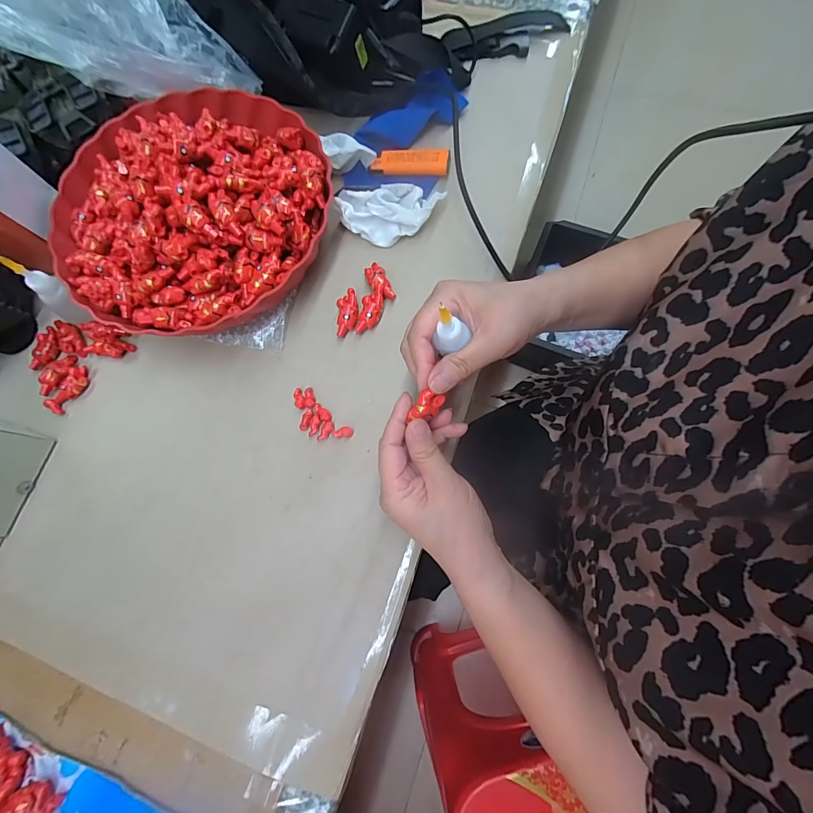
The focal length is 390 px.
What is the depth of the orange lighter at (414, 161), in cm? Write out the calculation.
Edge pixels: (372, 163), (449, 162)
Physical span ≈ 7.6 cm
Span in the image = √((449 − 372)² + (163 − 162)²) = 77 px
Distance from the camera = focal length × physical span / span in the image = 390 × 7.6 / 77 = 38.5 cm
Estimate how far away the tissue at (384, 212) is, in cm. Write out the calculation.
Edge pixels: (337, 207), (446, 194)
Physical span ≈ 10.4 cm
Span in the image = √((446 − 337)² + (207 − 194)²) = 110 px
Distance from the camera = focal length × physical span / span in the image = 390 × 10.4 / 110 = 36.9 cm
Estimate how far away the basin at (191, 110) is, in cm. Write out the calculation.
Edge pixels: (50, 212), (328, 212)
Physical span ≈ 24.6 cm
Span in the image = 328 − 50 = 278 px
Distance from the camera = focal length × physical span / span in the image = 390 × 24.6 / 278 = 34.5 cm
